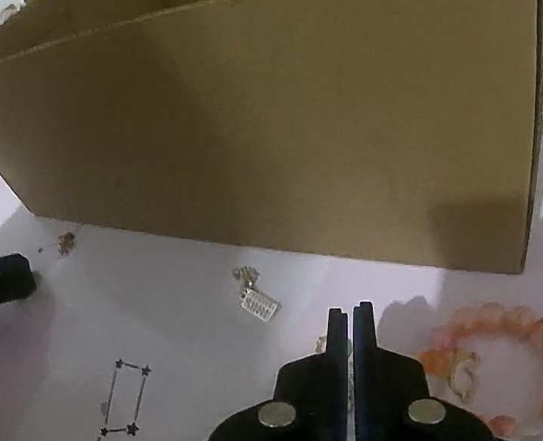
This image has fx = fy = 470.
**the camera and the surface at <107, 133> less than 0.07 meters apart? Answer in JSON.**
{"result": false}

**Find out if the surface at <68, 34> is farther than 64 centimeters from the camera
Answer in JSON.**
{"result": false}

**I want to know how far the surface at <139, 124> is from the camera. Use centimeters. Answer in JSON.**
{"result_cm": 16.4}

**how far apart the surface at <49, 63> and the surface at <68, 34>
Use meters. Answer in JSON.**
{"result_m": 0.178}

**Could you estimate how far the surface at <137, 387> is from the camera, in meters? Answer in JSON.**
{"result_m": 0.178}

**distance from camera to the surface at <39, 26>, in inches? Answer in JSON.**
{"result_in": 10.9}

